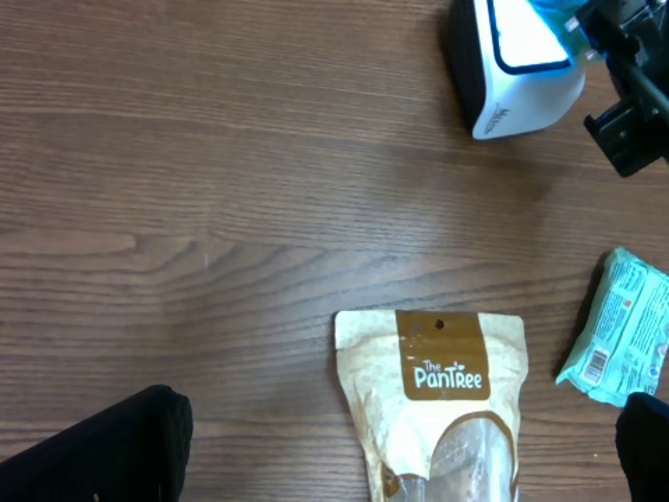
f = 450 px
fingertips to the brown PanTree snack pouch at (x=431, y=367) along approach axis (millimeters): 177
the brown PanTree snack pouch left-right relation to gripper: right
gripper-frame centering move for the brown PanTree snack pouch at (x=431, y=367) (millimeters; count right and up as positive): (22, -138)
